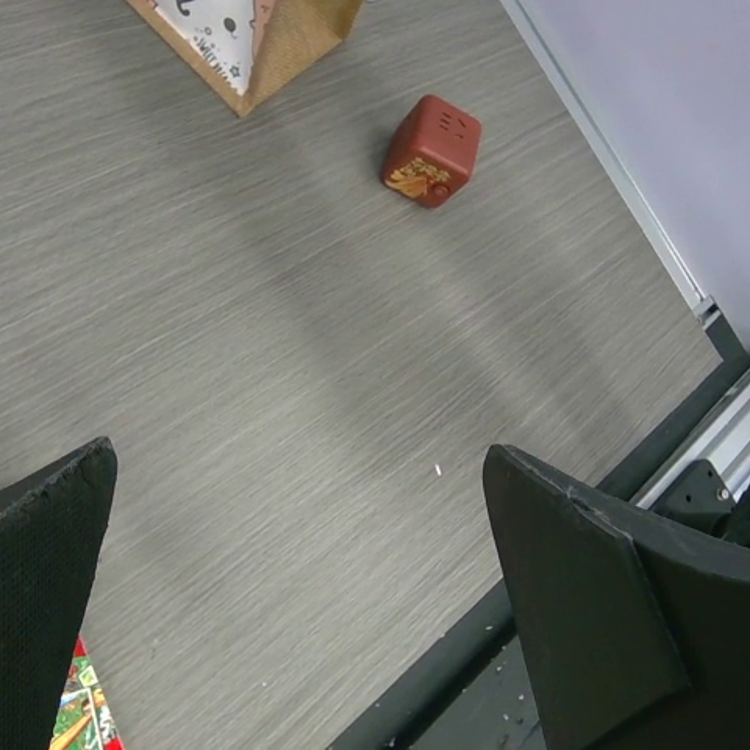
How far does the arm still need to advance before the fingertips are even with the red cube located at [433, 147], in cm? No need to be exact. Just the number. 35
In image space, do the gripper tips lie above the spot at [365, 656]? yes
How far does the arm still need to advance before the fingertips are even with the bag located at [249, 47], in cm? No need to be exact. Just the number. 39
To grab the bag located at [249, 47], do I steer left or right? left
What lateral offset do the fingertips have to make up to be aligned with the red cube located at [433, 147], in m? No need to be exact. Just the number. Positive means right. +0.09
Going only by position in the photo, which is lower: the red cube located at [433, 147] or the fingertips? the fingertips
